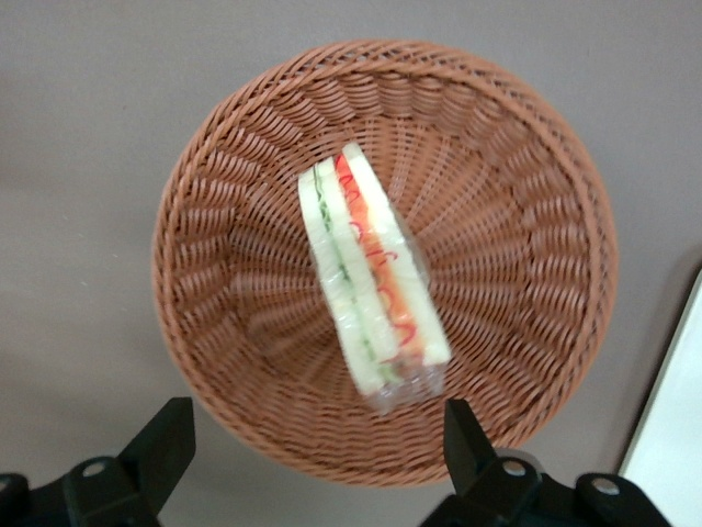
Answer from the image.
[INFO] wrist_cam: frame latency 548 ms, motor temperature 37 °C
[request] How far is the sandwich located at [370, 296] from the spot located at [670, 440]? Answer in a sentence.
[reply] The vector from the sandwich located at [370, 296] to the spot located at [670, 440] has a length of 30.9 centimeters.
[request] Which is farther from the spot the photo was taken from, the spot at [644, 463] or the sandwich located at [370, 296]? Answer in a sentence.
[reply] When the spot at [644, 463] and the sandwich located at [370, 296] are compared by camera distance, the farther is the spot at [644, 463].
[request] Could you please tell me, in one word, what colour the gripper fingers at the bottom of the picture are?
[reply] Black
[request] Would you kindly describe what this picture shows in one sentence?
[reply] A wrapped sandwich lies in a round woven basket, seen from above, with two gripper fingers at the bottom edge of the view.
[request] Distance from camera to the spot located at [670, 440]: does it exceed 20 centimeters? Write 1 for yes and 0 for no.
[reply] 1
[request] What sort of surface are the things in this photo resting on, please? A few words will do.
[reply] A plain grey surface
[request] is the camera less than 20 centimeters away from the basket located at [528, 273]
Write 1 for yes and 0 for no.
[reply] 0
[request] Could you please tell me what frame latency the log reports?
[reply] The log reports a frame latency of 548 ms.
